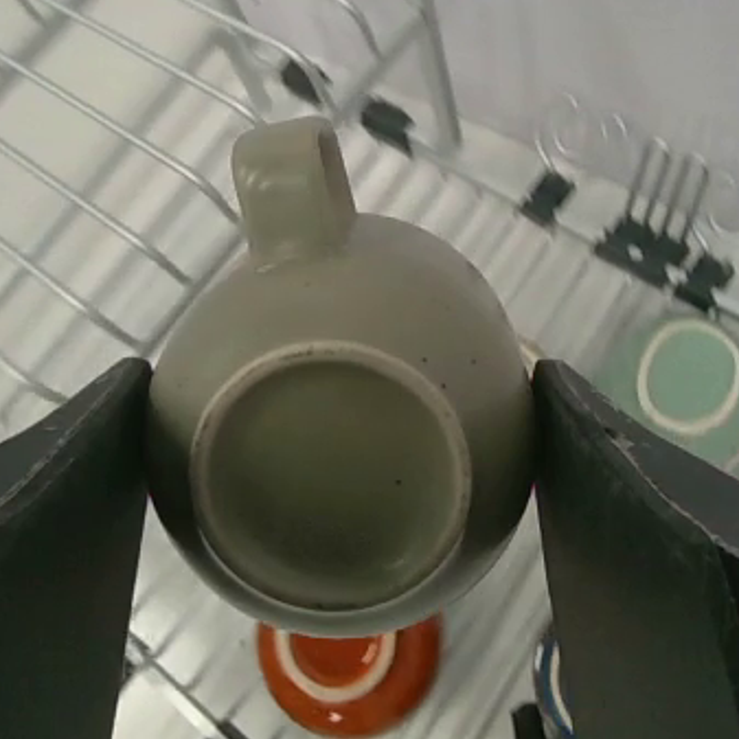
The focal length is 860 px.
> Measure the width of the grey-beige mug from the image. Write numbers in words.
Six centimetres.
